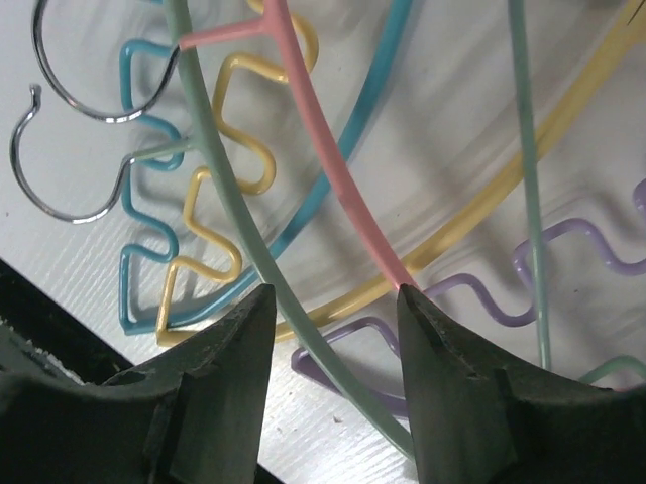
[request] Which lies at a shorter distance from the camera: point column 137, row 399 or point column 236, row 275?
[A] point column 137, row 399
[B] point column 236, row 275
[reply] A
[request] What's the distance to point column 630, row 146 from the camera position?
[A] 151 millimeters
[B] 316 millimeters
[C] 218 millimeters
[reply] A
[request] Depth reading at point column 131, row 44?
[A] 178 millimeters
[B] 91 millimeters
[reply] A
[request] If I drew a straight line from point column 236, row 275 to point column 229, row 167, how long would it be?
[A] 35 millimeters
[B] 58 millimeters
[C] 94 millimeters
[D] 152 millimeters
[reply] B
[request] Point column 229, row 167 — depth?
[A] 108 millimeters
[B] 170 millimeters
[reply] B
[request] How far off is point column 372, row 126 from whoever took this picture?
[A] 321 millimeters
[B] 92 millimeters
[C] 172 millimeters
[D] 598 millimeters
[reply] C
